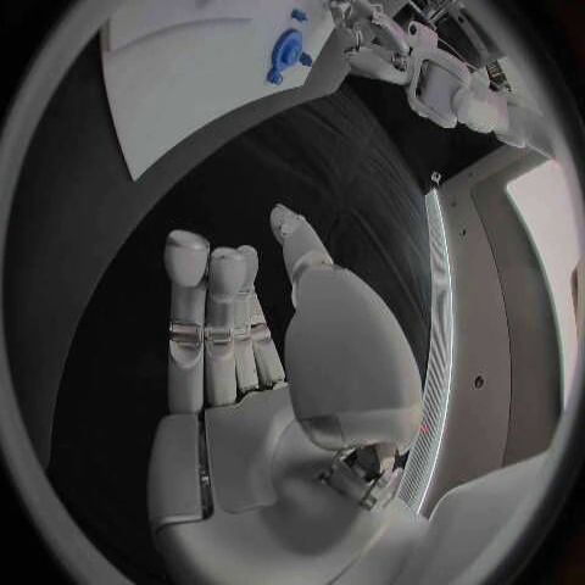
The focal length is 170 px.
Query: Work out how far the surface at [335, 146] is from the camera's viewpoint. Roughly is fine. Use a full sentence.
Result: In this image, the depth of the surface at [335, 146] is roughly 1036mm.
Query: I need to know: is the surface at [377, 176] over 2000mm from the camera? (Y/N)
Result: N
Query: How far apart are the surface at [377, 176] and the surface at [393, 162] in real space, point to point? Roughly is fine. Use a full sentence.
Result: Between the surface at [377, 176] and the surface at [393, 162], the distance is 669mm.
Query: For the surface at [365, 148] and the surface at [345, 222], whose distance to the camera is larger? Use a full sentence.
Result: Measured from the camera, the farther of the surface at [365, 148] and the surface at [345, 222] is the surface at [365, 148].
